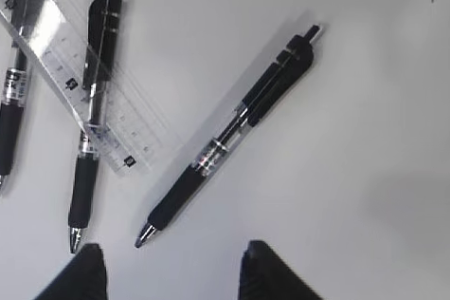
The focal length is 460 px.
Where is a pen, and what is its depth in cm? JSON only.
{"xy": [297, 59], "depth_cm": 23.1}
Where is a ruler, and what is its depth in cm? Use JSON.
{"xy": [134, 138], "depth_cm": 24.1}
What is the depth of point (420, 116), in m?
0.238
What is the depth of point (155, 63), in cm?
24.6
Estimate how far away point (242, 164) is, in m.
0.250
